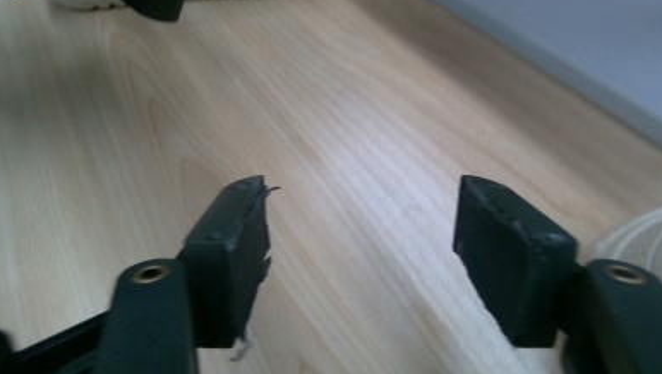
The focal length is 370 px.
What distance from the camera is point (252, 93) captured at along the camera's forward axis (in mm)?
226

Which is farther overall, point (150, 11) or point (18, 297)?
point (18, 297)

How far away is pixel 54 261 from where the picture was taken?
0.196 m

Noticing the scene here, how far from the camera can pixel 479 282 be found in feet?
0.293

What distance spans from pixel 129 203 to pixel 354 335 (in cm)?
14.1

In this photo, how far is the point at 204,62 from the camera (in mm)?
248

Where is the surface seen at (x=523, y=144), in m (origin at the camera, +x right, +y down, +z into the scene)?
(0.093, -0.020, 0.179)

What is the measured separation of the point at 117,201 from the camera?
0.206 m

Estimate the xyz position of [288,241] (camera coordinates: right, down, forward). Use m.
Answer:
(-0.020, 0.026, 0.177)

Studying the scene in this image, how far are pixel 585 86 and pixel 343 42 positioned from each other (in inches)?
5.33

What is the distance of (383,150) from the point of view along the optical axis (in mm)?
191

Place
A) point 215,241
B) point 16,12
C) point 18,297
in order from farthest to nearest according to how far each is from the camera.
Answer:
1. point 16,12
2. point 18,297
3. point 215,241

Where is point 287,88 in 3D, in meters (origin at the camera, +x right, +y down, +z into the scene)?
(-0.026, -0.059, 0.223)

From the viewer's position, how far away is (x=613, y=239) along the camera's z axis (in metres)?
0.152

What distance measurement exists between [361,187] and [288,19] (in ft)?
0.462

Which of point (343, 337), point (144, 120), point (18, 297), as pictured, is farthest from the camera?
point (144, 120)

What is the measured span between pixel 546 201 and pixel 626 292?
11.3cm

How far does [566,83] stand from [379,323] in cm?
15.4

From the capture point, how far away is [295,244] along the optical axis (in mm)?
176

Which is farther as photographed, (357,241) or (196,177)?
(196,177)

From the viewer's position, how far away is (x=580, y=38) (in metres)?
0.191

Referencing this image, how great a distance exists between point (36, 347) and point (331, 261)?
117mm

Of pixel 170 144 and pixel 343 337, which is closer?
pixel 343 337
